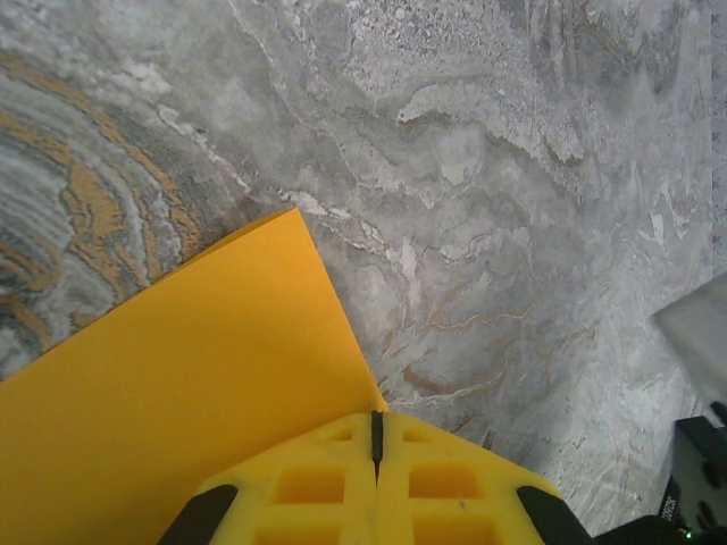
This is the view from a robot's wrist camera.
So how far away from us is point (442,90) in this picture? Report lengths in centimetres. Number only.
Answer: 11.5
So how far away from us is point (604,226) in this picture? Report lengths in centimetres. Number only.
Answer: 21.3
what depth is point (322,501) at
Report lengths in centimetres. Number only.
Answer: 7.2
How much distance separates the camera from point (185,22)? Report lengths in centimetres. Number only.
Answer: 6.8
Report the depth value at point (351,337). Report lengths in centimetres. Number only.
Answer: 8.4
